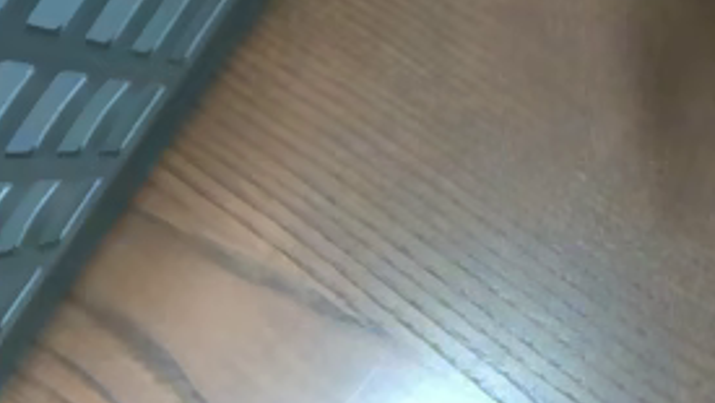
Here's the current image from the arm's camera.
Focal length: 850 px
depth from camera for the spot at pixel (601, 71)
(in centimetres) The estimated depth of the spot at pixel (601, 71) from the camera is 28.3cm.
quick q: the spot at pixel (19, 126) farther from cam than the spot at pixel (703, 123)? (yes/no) No.
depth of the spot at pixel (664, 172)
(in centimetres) The z-distance from the camera to the spot at pixel (664, 172) is 27.5cm.
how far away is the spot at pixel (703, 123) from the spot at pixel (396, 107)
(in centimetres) The direct distance between the spot at pixel (396, 107) and the spot at pixel (703, 123) works out to 10.8cm.
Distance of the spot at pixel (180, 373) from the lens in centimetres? From the lens, the spot at pixel (180, 373) is about 33.2cm away.
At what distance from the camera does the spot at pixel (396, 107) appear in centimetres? The distance from the camera to the spot at pixel (396, 107) is 30.6cm.
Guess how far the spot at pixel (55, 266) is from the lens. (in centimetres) The depth of the spot at pixel (55, 266) is 31.6cm.
